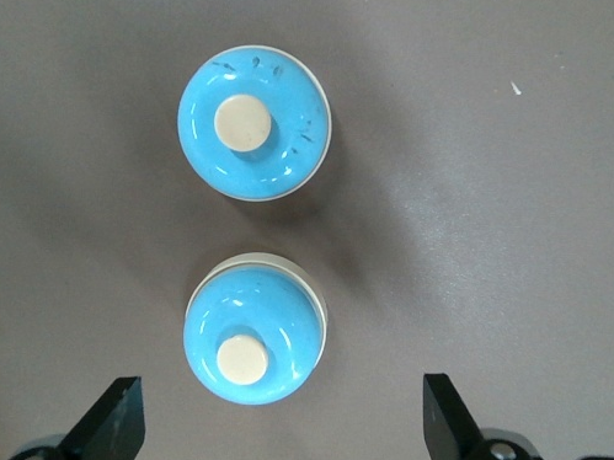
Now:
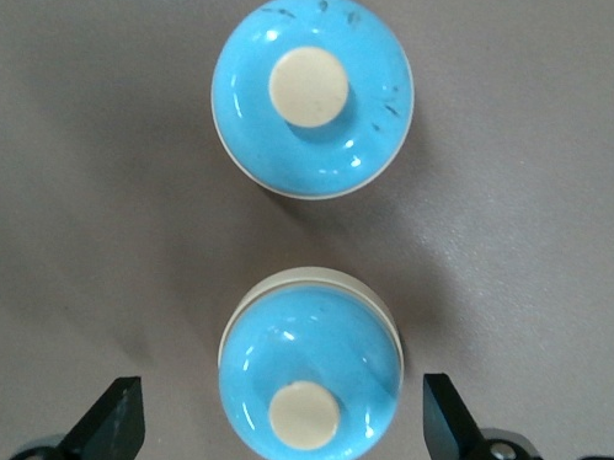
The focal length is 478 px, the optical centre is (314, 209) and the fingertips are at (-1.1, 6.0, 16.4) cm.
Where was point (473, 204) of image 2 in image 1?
[382, 204]
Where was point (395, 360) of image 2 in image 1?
[317, 322]
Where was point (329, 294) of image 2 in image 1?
[268, 273]
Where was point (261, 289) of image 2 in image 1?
[220, 267]
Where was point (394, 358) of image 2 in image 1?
[316, 320]
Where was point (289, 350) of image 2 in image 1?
[234, 313]
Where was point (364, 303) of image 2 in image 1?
[295, 280]
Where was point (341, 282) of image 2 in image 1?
[278, 264]
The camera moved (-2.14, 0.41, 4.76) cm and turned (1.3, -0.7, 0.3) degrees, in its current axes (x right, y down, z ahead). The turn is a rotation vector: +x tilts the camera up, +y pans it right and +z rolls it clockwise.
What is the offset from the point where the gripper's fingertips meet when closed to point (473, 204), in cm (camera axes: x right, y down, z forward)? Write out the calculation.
In image 1: (382, 204)
Lens distortion: small
Corrected for the turn = (382, 204) rotated by (-1.3, 0.7, -0.3) degrees = (388, 214)
Disparity in x = 388 - 473 = -85 px
Pixels from centre = 388 - 314 = 74 px
Depth = (focal length * move right - pixels from centre * move ahead) / disparity = (478 * (-2.14) - 74 * 4.76) / (-85) = (-1022.92 - 352.24) / (-85) = -1375.16 / (-85) = 16.2 cm
Right of the camera = (x - centre x) * depth / focal length = (473 - 314) * 16.2 / 478 = 5.4 cm
Down from the camera = (y - centre y) * depth / focal length = (204 - 209) * 16.2 / 478 = -0.2 cm
Offset = (right, down, depth) - fingertips = (5.4, -0.2, 16.2) - (-1.1, 6.0, 16.4) = (6.5, -6.2, -0.2) cm
Is that point where the fingertips would close? no
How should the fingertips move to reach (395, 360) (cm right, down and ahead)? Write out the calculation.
In image 1: (317, 322)
Lens distortion: small
Corrected for the turn = (317, 322) rotated by (-1.3, 0.7, -0.3) degrees = (323, 334)
Disparity in x = 323 - 395 = -72 px
Pixels from centre = 323 - 314 = 9 px
Depth = (focal length * move right - pixels from centre * move ahead) / disparity = (478 * (-2.14) - 9 * 4.76) / (-72) = (-1022.92 - 42.84) / (-72) = -1065.76 / (-72) = 14.8 cm
Right of the camera = (x - centre x) * depth / focal length = (395 - 314) * 14.8 / 478 = 2.5 cm
Down from the camera = (y - centre y) * depth / focal length = (360 - 209) * 14.8 / 478 = 4.7 cm
Offset = (right, down, depth) - fingertips = (2.5, 4.7, 14.8) - (-1.1, 6.0, 16.4) = (3.6, -1.3, -1.6) cm
Is that point where the fingertips would close? maybe
